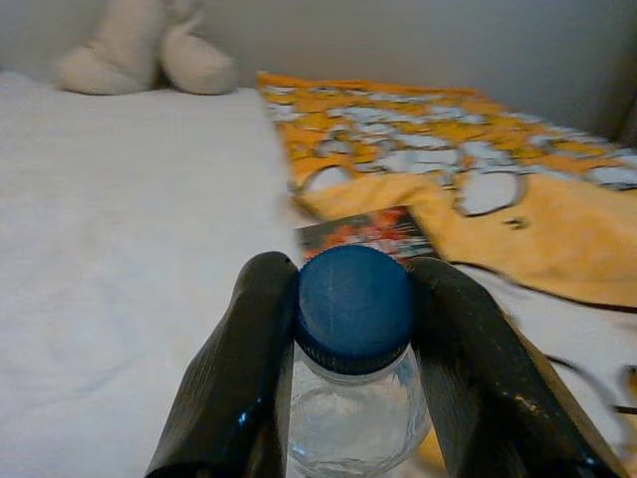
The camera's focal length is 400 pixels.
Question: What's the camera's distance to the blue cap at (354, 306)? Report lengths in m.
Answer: About 0.085 m.

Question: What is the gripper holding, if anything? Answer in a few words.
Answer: a clear bottle with a blue cap

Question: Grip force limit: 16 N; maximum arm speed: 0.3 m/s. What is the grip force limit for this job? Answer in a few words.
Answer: 16 N

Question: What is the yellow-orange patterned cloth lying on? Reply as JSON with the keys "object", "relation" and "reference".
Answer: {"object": "yellow-orange patterned cloth", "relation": "on", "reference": "white surface"}

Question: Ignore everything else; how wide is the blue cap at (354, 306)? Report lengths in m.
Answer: I'd say 0.025 m.

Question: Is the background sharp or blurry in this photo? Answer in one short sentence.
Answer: The background is blurry.

